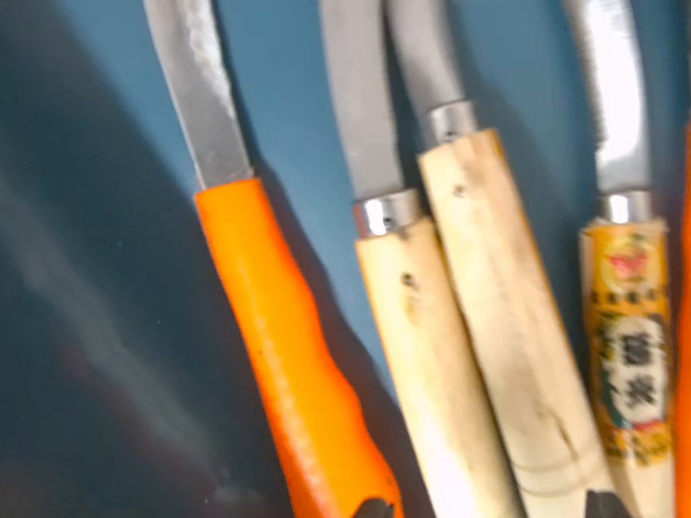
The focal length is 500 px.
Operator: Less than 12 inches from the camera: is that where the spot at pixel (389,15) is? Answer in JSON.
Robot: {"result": true}
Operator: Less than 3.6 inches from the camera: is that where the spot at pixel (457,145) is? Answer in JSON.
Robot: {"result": false}
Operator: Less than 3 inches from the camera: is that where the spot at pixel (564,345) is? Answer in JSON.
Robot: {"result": false}
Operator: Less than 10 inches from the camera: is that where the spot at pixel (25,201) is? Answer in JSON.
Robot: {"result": true}
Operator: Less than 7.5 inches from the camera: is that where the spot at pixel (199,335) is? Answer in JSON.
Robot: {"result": true}
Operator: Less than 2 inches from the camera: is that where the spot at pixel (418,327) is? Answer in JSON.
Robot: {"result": false}
